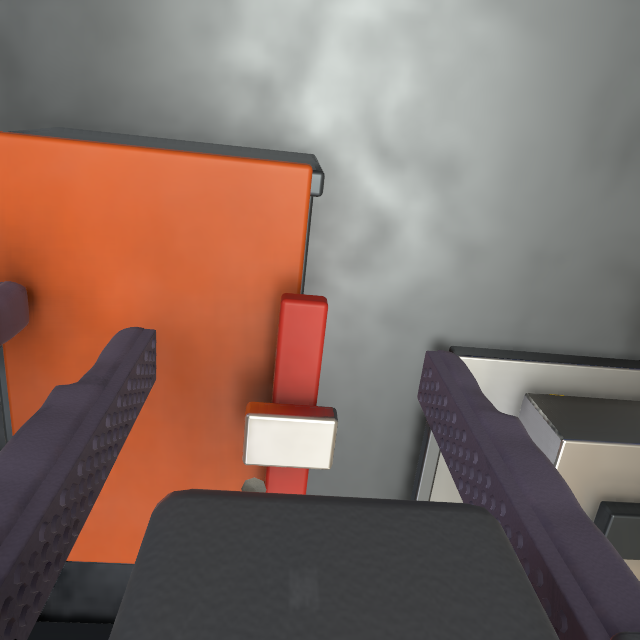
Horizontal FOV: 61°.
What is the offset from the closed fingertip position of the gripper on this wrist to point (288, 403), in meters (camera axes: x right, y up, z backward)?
(-0.004, -0.020, -0.051)

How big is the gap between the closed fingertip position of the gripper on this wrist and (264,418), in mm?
48

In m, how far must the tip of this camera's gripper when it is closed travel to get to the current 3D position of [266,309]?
0.060

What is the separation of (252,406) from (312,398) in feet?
0.079

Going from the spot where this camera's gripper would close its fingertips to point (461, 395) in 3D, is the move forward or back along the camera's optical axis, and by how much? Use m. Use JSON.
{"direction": "back", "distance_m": 0.026}

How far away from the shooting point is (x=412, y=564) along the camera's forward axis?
0.139ft

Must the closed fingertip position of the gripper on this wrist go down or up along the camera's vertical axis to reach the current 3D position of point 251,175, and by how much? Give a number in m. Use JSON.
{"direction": "up", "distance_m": 0.067}

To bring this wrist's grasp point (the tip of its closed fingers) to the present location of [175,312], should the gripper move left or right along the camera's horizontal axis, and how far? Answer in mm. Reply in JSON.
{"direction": "left", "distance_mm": 50}

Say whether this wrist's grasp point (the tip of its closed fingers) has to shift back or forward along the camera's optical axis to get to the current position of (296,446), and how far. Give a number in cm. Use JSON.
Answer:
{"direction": "forward", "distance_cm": 4.5}

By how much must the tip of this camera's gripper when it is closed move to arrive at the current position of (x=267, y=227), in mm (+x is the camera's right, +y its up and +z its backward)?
(-12, 49, -44)

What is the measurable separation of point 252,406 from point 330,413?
0.100ft

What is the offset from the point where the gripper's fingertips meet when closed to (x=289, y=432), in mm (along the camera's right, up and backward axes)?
(-3, -30, -43)

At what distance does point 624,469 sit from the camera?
28.5 centimetres

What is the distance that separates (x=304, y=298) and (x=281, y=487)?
85 mm

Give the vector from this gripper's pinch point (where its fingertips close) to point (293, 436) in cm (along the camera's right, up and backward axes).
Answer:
(-0.2, -3.1, -4.3)

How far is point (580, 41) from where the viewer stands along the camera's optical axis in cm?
26.9

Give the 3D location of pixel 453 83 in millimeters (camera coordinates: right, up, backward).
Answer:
(67, 118, -273)

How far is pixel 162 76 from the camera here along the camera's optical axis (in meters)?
0.265

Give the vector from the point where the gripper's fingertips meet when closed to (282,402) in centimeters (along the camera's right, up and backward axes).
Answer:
(-0.6, -1.9, -5.0)

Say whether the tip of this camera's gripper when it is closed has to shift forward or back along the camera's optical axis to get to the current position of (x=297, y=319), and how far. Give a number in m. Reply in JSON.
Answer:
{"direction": "forward", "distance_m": 0.038}
